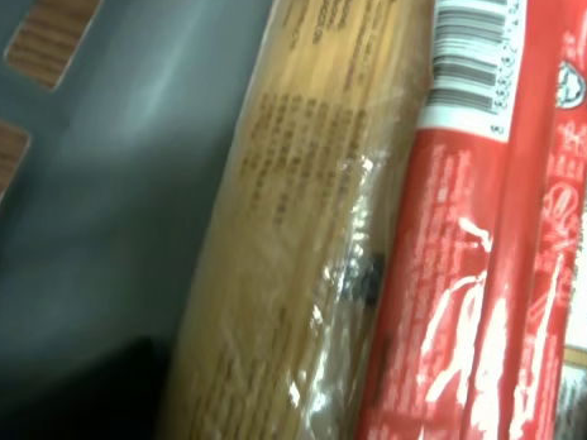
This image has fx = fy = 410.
Query: left/right + up/down from the tool axis to the long red-ended packet at pixel (497, 39)
In centimetres, please. Answer in JSON. Positive means right and up.
Result: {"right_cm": 2.4, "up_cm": 6.8}
Query: What's the z-distance of the long red-ended packet at pixel (497, 39) from the camera in centimetres? Answer in JSON.
Result: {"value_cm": 6.5}
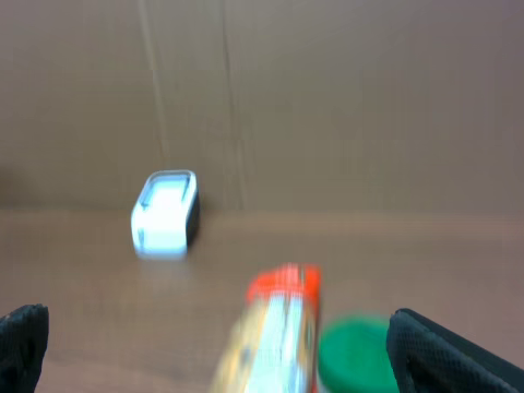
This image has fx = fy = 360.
Query: left/right + up/down from the tool axis to the green lid
In centimetres, please. Answer in JSON. Use signs: + is right and up.
Result: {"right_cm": 8.4, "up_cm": -11.9}
Query: What's the z-distance of the green lid from the camera in centimetres? Answer in JSON.
Result: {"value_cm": 22.0}
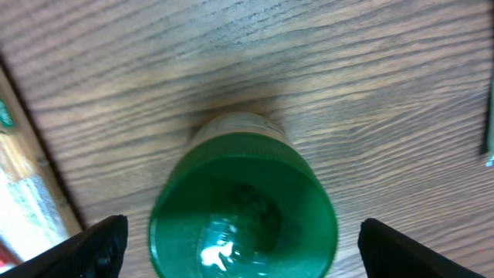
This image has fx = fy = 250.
Query: left/right + up/down from the tool axis to the green-lidded jar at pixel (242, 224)
In centimetres, please. Answer in JSON. Count right and up as positive.
Result: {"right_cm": 0.0, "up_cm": 1.4}
Query: What's the z-distance of the green-lidded jar from the camera in centimetres? Answer in JSON.
Result: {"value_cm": 7.8}
